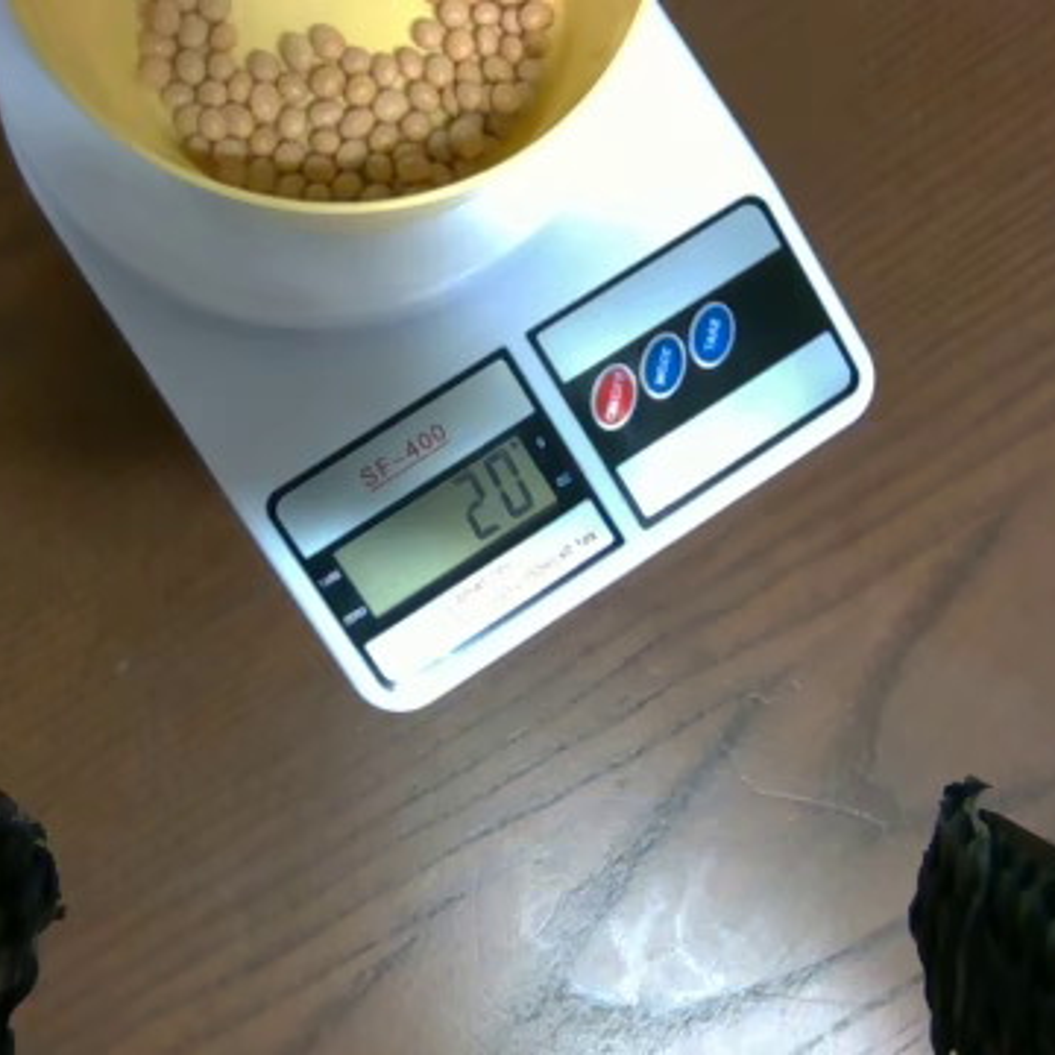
**Can you estimate how wide the display actually is?**
18 millimeters

**From end to end, how long is the display?**
51 millimeters

**How long would a straight line from the display at pixel (467, 514) to the white scale at pixel (467, 449) be?**
15 millimeters

